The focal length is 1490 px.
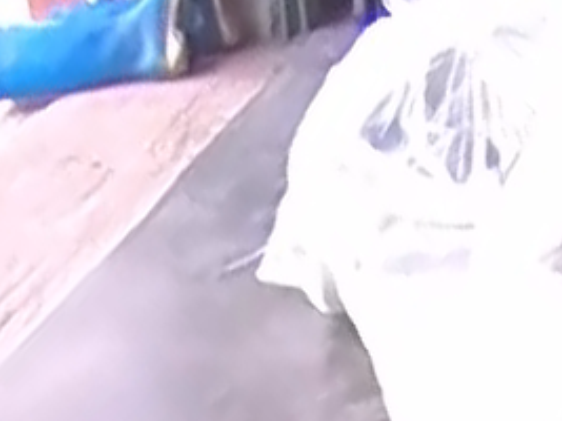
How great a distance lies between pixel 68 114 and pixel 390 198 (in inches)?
43.86

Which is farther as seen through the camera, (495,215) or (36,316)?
(36,316)

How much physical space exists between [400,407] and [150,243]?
0.69 m

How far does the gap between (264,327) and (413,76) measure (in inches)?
16.98

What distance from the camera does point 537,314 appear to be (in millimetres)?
1215

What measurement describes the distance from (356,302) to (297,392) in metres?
0.20

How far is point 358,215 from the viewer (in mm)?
1376

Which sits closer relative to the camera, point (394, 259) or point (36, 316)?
point (394, 259)

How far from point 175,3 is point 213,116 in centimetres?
33.3

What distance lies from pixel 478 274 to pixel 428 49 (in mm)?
258

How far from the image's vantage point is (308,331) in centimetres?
168.1

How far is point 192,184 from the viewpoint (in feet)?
7.06

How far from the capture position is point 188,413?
1.55 meters

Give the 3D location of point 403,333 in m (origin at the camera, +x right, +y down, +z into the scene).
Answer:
(0.111, 0.112, 1.347)

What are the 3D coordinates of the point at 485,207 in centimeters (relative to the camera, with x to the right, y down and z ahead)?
(17.2, -0.3, 124.7)

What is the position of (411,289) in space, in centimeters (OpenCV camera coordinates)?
(11.7, 7.1, 133.3)

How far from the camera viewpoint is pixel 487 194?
1.25 meters

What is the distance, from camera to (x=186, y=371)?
1.62m

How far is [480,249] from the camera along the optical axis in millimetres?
1242

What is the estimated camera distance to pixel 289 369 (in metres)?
1.61
